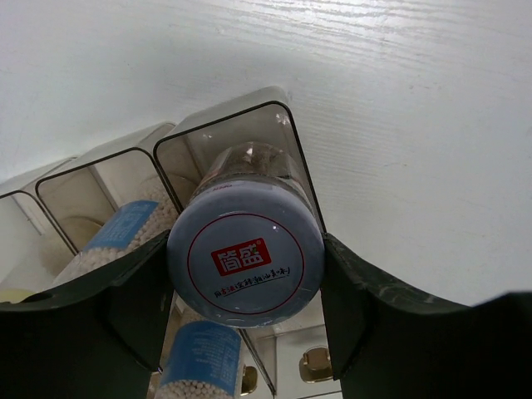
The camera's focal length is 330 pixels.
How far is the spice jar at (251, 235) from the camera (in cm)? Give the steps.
Real span ≈ 5.8 cm
Opposite edges: (168, 265), (312, 214)
Apparent span = √((312 − 168)² + (265 − 214)²) = 153 px
Depth = focal length × real span ÷ apparent span = 330 × 5.8 ÷ 153 = 12.5 cm
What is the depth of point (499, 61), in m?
0.204
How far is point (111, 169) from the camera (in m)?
0.249
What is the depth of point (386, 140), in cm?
23.0
